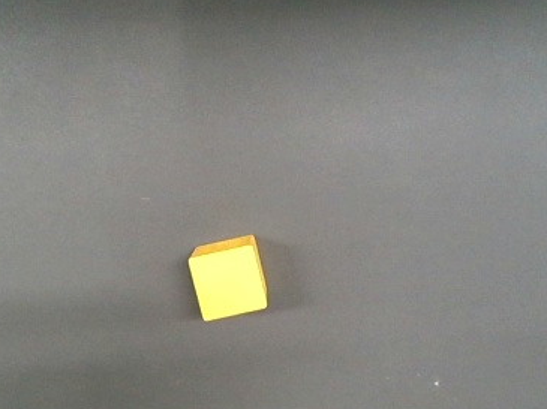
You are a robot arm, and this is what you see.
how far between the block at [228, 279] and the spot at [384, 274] 0.138 meters
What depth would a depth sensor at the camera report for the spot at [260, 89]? 0.467 meters
